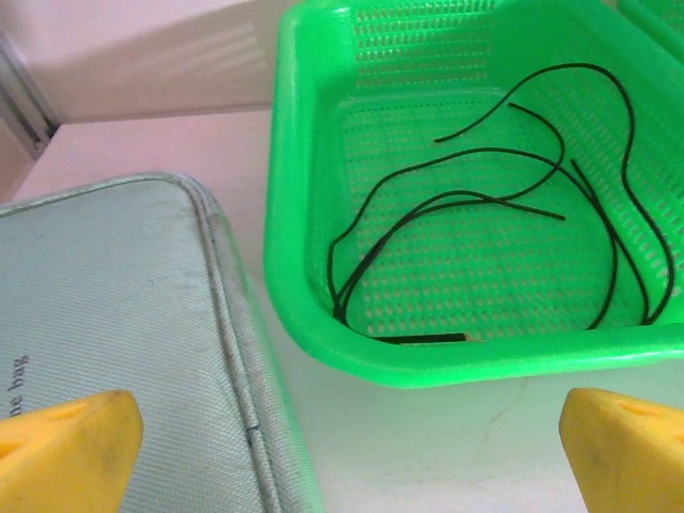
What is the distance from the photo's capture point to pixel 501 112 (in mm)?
405

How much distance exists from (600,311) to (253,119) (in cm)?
35.1

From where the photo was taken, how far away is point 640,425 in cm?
7.2

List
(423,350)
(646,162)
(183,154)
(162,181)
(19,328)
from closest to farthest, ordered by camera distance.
(423,350), (19,328), (162,181), (646,162), (183,154)

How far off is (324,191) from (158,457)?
205 millimetres

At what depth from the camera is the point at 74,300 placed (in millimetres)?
187

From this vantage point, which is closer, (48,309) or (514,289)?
(48,309)

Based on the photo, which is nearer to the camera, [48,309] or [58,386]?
[58,386]

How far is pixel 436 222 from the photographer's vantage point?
0.320m

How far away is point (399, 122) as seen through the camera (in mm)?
404

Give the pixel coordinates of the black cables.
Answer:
(480, 199)

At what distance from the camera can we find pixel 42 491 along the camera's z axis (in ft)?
0.220

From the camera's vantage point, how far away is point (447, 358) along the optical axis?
0.154m

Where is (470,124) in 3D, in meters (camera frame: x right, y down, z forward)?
(0.118, -0.121, 0.384)

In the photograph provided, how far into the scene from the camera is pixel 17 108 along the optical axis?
1.443ft

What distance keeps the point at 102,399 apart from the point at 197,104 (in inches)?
17.81

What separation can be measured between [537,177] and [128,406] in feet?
1.114

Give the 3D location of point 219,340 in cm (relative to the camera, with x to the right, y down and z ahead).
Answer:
(-5.1, 3.5, 17.5)
